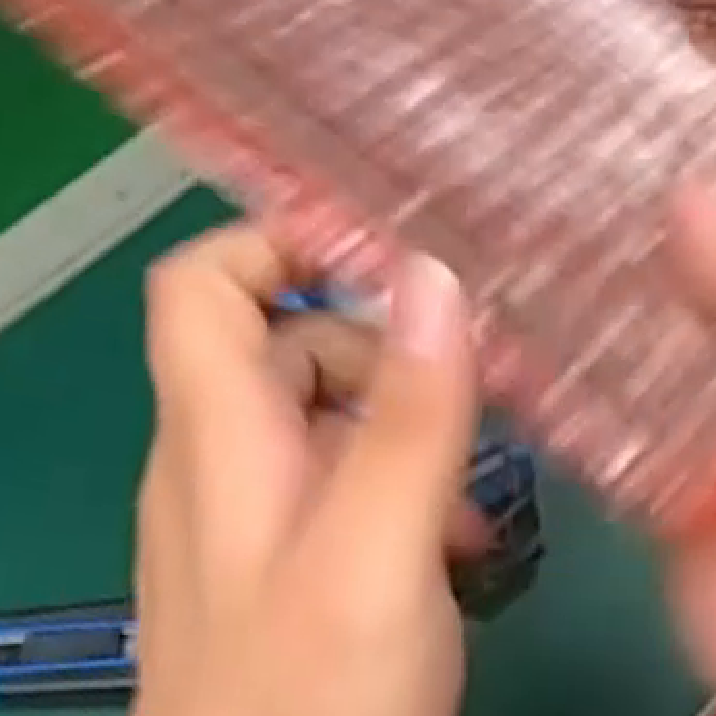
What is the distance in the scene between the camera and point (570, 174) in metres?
0.292

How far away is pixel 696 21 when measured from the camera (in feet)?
1.802

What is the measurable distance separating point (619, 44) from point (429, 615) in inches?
6.16

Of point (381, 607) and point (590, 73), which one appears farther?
point (590, 73)

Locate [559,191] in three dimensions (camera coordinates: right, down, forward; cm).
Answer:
(4.3, -3.6, 28.8)

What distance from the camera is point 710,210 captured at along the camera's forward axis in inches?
11.67

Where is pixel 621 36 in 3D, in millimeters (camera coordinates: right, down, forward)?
(62, -76, 320)

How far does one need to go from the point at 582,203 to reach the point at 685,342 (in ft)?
0.124

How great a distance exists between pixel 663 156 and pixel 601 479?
8.0 cm

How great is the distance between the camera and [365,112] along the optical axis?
11.04 inches

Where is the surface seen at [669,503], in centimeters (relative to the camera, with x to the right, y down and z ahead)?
(6.1, 2.8, 26.3)

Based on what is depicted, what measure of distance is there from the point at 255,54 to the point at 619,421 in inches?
4.20

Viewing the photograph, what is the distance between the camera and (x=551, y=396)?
273 mm

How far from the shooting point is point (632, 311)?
0.894 ft

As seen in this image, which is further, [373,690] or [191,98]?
[191,98]

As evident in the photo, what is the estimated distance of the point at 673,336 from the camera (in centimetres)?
27.3

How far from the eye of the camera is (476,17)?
0.308m

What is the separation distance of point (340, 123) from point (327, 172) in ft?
0.034

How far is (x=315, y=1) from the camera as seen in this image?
297 mm

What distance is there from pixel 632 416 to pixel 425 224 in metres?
0.057
